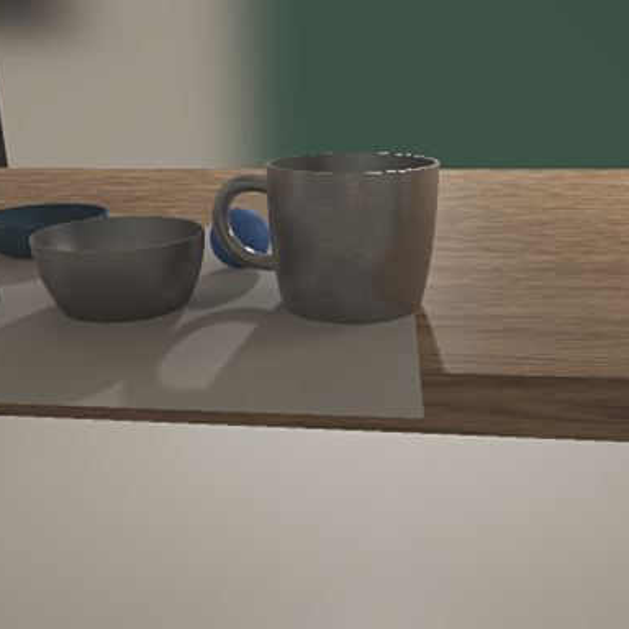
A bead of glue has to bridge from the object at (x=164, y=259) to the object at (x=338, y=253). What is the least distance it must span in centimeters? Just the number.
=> 0.7
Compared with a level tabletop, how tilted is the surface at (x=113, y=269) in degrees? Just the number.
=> 83
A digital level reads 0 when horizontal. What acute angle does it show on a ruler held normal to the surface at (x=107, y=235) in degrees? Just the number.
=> 8
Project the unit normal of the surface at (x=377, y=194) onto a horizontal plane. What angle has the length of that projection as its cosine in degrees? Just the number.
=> 0
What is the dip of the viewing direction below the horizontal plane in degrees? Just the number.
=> 19
